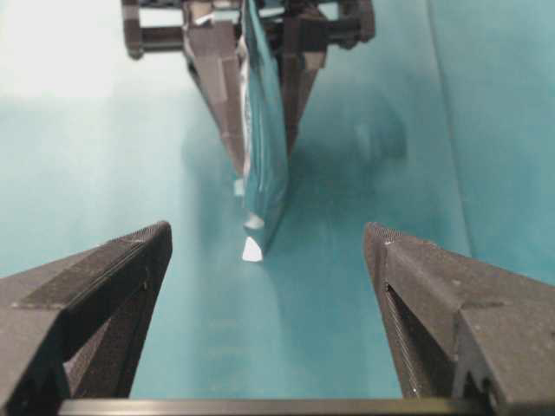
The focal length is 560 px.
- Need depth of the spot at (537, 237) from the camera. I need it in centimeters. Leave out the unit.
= 39.6
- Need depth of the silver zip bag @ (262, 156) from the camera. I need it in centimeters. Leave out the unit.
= 20.3
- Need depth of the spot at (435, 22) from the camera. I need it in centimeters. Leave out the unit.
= 45.0
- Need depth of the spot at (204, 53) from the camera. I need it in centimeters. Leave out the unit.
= 31.8
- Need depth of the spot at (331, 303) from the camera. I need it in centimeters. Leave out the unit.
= 37.1
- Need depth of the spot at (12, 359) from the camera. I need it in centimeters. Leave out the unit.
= 8.0
